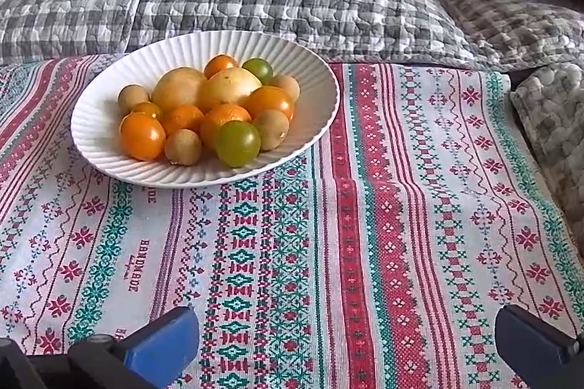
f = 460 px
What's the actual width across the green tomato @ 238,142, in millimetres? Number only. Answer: 30
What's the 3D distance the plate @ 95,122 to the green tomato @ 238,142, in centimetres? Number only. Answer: 14
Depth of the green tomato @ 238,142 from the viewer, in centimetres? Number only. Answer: 28
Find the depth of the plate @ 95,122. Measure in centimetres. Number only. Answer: 32
